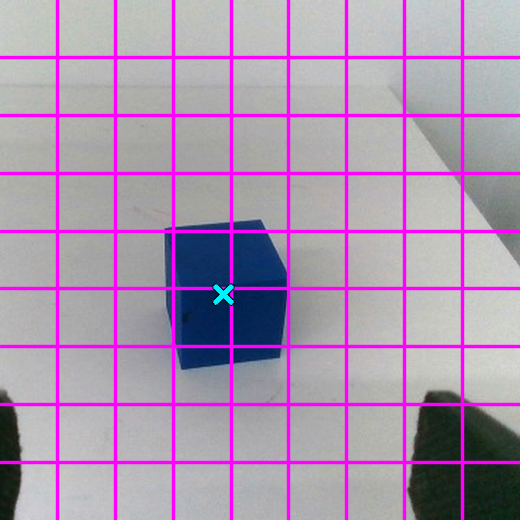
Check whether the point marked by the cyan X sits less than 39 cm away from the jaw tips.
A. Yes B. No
A
